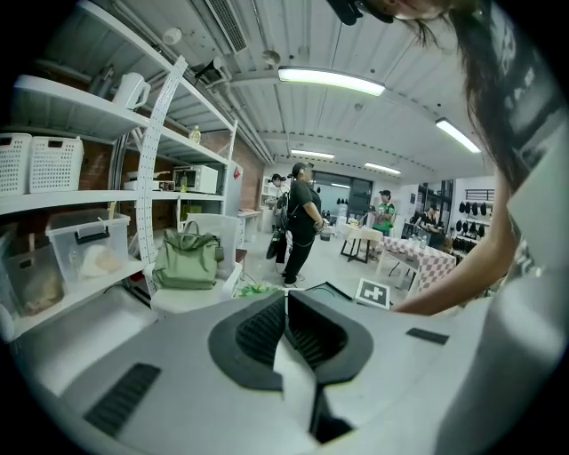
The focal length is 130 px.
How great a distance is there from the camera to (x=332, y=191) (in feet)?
14.936

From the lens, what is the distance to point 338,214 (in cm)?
464.5

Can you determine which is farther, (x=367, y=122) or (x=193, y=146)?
(x=367, y=122)

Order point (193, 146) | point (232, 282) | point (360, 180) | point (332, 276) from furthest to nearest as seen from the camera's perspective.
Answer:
point (360, 180), point (332, 276), point (193, 146), point (232, 282)

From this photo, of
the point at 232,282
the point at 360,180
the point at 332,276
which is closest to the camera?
the point at 232,282

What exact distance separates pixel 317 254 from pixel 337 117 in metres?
2.836

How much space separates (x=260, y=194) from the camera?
469.4cm

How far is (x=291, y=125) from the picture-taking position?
2672mm

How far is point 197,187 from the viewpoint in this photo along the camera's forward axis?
1078mm

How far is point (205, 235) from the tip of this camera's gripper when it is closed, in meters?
0.946

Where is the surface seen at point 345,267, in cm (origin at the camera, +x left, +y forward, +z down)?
(-109.7, 229.2, 79.9)

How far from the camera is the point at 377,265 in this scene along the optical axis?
8.093 ft

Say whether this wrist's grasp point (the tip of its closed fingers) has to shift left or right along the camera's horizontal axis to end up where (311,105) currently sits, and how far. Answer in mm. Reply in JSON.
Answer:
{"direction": "right", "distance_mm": 447}

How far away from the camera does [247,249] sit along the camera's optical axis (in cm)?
257.2

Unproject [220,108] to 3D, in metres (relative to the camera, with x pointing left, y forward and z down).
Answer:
(1.081, 1.654, -1.908)

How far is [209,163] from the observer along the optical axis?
1413 millimetres

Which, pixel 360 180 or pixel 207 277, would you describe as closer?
pixel 207 277

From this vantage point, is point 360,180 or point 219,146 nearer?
point 219,146

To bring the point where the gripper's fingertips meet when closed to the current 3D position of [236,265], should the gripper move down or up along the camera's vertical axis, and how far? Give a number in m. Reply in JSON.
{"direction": "down", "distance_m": 0.221}

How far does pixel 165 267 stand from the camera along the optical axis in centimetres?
65.0

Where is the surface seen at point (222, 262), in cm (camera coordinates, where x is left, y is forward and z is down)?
(44.2, 86.9, 26.5)

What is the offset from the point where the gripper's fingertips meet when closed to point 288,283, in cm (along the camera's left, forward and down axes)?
(-2.5, 153.8, 71.4)

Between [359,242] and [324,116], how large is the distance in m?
2.782

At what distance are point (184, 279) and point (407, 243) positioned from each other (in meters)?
2.061

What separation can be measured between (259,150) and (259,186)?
129.8cm

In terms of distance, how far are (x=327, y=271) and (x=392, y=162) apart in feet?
11.351

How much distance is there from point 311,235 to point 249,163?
9.933 ft
